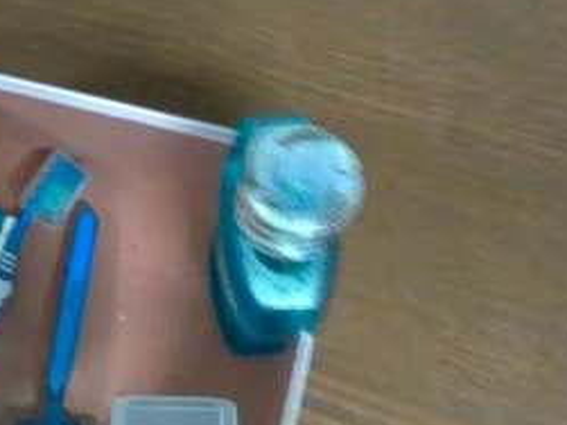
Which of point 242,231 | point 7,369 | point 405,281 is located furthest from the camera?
point 405,281

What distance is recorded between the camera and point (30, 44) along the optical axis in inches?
15.47

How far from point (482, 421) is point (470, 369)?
25 mm

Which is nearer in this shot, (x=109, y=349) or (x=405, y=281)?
(x=109, y=349)

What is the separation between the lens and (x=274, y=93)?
1.319 ft

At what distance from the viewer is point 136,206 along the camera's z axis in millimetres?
375

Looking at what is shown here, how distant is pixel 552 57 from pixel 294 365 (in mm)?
245

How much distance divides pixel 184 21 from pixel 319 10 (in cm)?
7.5

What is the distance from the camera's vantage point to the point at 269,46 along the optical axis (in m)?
0.41

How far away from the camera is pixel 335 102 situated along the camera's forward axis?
40.5cm

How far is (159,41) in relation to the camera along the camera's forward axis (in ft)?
1.32

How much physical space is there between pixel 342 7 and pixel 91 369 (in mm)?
238

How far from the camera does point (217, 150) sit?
308 mm

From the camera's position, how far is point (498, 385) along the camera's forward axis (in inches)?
14.83

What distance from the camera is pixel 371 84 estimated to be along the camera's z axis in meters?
0.41

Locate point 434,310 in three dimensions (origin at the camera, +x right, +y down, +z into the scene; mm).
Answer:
(72, 49, 383)

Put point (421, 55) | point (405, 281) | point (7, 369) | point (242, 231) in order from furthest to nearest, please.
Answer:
1. point (421, 55)
2. point (405, 281)
3. point (7, 369)
4. point (242, 231)

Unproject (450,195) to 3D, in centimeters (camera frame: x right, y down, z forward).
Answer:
(8.3, -0.8, 39.9)

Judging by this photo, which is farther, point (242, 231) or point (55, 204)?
point (55, 204)

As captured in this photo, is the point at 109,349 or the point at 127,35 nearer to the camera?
the point at 109,349

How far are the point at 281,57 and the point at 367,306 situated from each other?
14.1 cm

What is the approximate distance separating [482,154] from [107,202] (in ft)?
0.64

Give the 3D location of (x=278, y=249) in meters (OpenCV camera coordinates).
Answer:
(-0.002, 0.011, 0.221)
